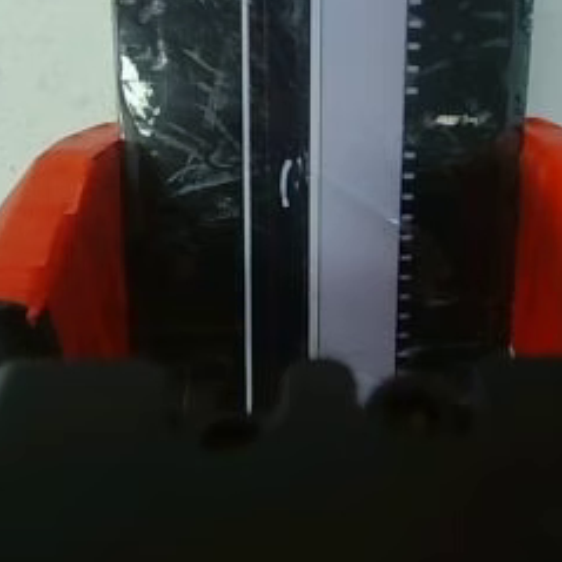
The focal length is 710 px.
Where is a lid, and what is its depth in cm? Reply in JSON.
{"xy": [330, 64], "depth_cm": 10.0}
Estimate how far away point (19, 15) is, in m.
0.135
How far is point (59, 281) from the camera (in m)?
0.083
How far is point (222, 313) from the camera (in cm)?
11.0
